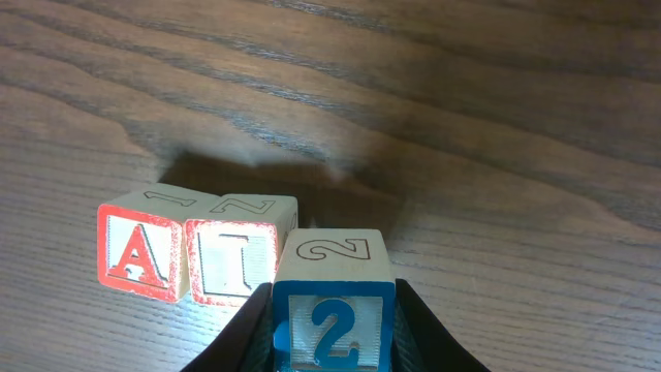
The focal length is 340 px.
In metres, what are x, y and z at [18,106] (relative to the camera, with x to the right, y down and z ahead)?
(-0.126, -0.032, 0.135)

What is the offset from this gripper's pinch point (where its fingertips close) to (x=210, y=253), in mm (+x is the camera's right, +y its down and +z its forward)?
(-36, -14, 8)

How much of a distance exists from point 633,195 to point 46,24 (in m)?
0.221

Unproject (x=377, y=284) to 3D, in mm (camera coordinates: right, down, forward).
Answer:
(12, 23, 78)

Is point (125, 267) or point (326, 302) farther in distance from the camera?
point (125, 267)

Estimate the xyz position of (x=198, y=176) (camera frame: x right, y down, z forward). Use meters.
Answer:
(-0.051, -0.003, 0.132)

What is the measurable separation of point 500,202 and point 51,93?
0.584 feet

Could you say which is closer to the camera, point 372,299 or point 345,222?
point 372,299

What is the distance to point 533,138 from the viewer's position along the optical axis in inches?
4.47

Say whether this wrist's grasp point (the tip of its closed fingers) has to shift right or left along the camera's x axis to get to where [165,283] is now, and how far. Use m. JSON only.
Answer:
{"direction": "left", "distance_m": 0.053}

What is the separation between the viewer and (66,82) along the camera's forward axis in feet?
0.427

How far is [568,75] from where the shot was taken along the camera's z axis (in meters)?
0.108

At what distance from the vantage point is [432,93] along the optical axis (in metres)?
0.114

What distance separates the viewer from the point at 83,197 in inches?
5.57

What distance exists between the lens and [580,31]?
105 mm

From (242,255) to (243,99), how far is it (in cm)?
5.7

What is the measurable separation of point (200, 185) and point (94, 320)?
0.090 metres

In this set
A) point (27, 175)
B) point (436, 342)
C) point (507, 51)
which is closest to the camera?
point (436, 342)

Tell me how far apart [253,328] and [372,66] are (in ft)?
0.293

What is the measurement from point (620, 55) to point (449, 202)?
6.9 centimetres

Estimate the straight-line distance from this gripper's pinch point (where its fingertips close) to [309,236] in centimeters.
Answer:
2.1

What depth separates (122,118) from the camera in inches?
5.15

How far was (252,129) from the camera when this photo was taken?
125 millimetres

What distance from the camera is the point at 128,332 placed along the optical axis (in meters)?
0.155

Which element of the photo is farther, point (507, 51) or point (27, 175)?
point (27, 175)

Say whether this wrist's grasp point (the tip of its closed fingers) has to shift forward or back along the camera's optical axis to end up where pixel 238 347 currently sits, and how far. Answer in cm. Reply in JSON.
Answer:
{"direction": "back", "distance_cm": 3.2}

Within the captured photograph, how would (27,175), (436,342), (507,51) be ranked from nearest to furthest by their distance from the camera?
(436,342), (507,51), (27,175)
